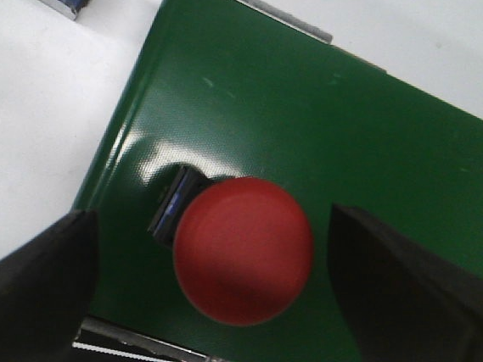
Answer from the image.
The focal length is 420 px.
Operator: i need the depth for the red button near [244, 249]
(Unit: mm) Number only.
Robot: 117
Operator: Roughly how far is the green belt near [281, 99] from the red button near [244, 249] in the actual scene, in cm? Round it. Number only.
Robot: 9
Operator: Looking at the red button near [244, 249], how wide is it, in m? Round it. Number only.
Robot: 0.04
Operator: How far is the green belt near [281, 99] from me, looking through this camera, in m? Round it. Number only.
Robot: 0.19
